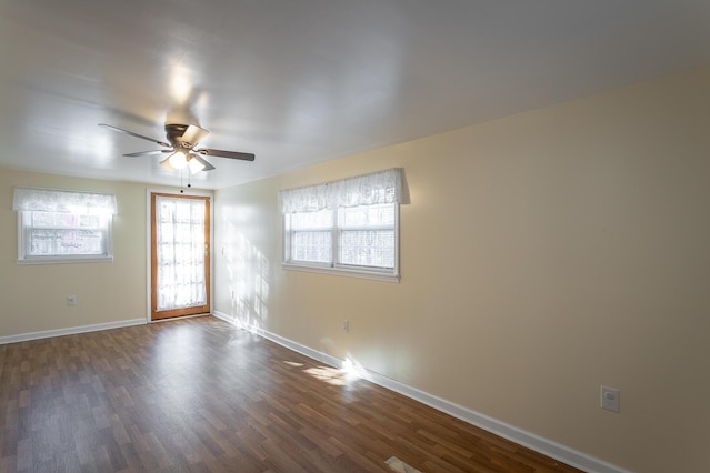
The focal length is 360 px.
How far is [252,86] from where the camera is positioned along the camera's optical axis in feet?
6.86

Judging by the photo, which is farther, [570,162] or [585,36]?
[570,162]

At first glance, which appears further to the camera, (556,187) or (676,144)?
(556,187)

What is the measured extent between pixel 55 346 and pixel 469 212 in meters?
5.26

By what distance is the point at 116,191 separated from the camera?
5464 mm

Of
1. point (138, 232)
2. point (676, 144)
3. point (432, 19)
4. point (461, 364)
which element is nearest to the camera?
point (432, 19)

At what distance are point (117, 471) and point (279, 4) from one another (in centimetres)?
270

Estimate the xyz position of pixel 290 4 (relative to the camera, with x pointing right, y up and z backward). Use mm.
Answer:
(-246, 882, -1361)

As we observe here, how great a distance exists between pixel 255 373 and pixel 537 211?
10.1 feet

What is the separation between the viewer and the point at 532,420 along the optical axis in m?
2.44

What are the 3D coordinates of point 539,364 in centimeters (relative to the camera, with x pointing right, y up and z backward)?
(125, -87, -242)

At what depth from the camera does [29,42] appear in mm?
1613

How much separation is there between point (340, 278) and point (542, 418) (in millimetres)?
2224

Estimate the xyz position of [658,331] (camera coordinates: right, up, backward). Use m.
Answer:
(1.68, -0.53, -1.98)

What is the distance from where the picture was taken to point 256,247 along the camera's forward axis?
533cm

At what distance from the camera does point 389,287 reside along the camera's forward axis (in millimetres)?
3402

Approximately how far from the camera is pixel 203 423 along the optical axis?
2712 mm

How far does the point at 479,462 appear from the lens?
2.27 m

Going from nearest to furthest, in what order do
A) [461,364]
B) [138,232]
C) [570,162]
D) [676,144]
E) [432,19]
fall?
[432,19] < [676,144] < [570,162] < [461,364] < [138,232]

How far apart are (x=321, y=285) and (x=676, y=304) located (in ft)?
10.2

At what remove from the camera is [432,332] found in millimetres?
3031

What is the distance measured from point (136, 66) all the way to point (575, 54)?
7.17ft

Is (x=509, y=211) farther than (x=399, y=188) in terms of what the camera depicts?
No
